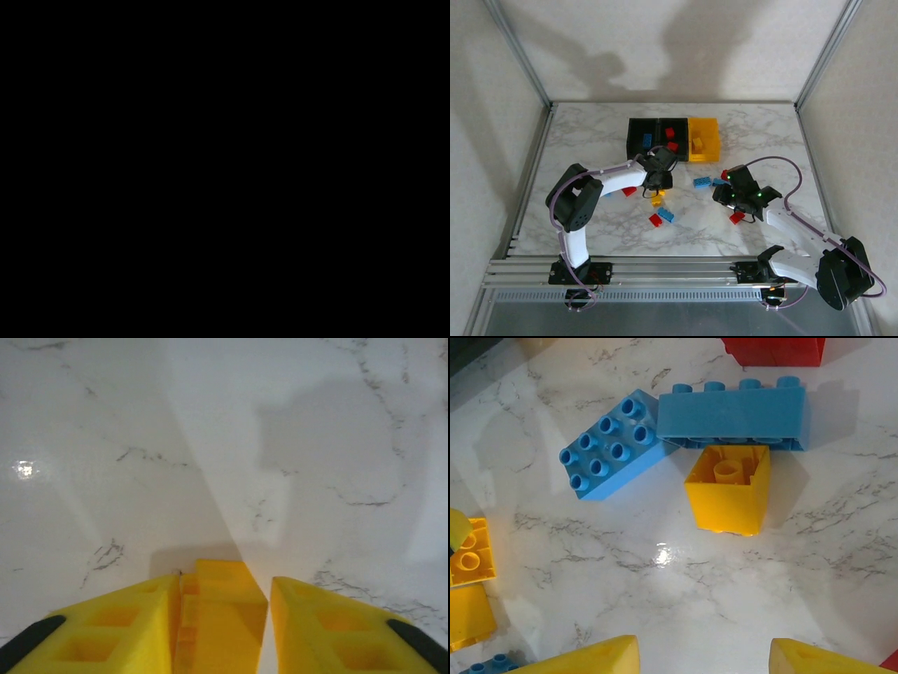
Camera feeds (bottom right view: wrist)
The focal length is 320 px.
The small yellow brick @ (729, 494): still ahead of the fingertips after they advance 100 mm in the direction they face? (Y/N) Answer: N
